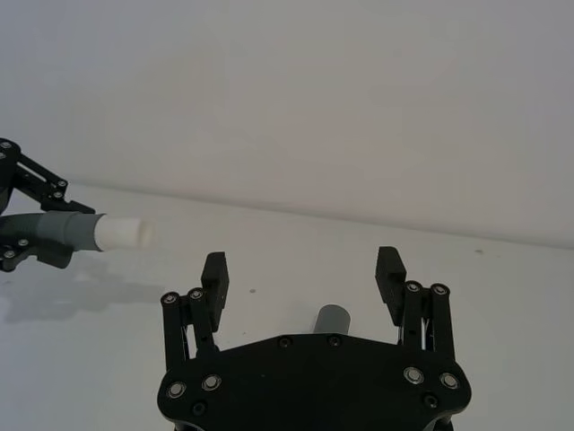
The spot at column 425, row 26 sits 284 millimeters from the camera.
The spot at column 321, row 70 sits 320 millimeters from the camera.
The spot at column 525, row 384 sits 249 millimeters from the camera.
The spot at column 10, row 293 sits 298 millimeters from the camera.
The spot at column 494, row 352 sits 269 millimeters from the camera.
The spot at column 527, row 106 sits 307 millimeters from the camera.
